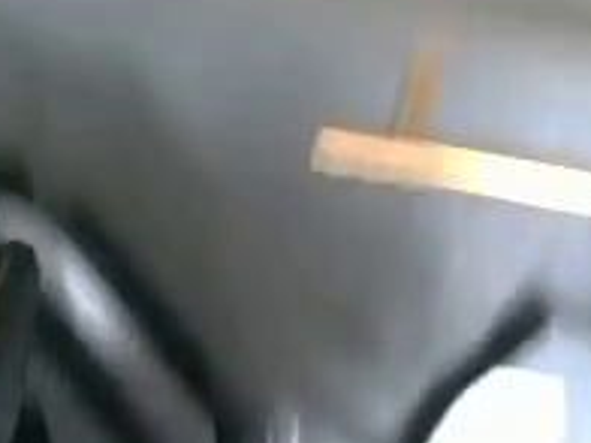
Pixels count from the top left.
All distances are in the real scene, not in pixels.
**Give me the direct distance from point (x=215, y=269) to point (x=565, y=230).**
Approximately 25.9 centimetres

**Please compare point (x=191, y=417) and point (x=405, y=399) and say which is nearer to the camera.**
Point (x=191, y=417)

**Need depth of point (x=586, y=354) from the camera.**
Approximately 72.0 centimetres

